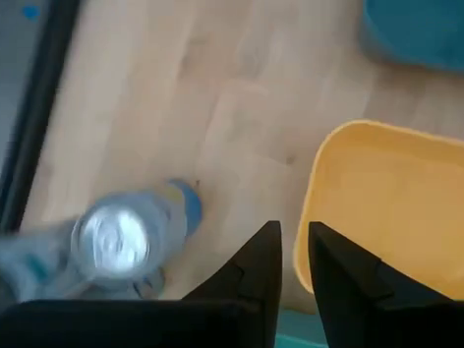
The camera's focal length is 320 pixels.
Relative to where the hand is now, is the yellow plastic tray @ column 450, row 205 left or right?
Right
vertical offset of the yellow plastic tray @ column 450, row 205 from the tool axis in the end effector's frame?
3.1 inches down
